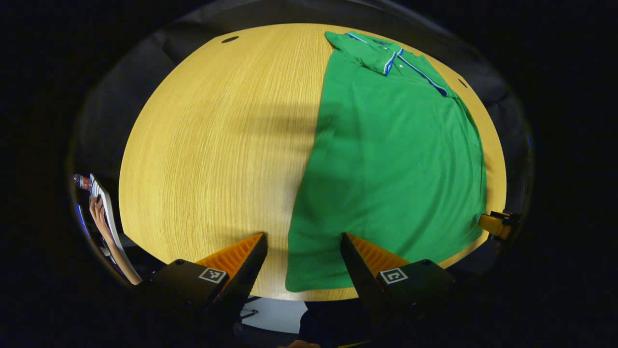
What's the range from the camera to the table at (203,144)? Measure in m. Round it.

0.17 meters

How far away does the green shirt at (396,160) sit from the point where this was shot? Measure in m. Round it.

0.18 meters

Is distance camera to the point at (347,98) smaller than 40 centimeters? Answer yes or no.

yes

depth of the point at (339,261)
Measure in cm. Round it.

16 centimeters

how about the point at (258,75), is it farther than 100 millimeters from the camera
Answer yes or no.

yes

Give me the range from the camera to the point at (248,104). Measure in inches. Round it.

7 inches

